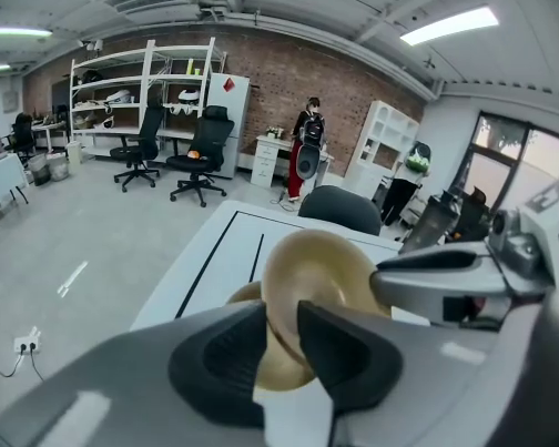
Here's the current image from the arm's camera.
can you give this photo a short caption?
robot gripper at work in an open office
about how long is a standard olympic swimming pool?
an olympic swimming pool is 50 metres long.
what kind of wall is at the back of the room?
the back of the room has a brown brick wall.
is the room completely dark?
no, the ceiling lights are on and the room is easy to see.
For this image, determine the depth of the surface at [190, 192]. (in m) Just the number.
1.97
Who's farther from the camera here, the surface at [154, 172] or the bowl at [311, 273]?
surface at [154, 172]
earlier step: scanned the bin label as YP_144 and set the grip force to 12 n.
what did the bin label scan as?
the bin label scanned as YP_144.
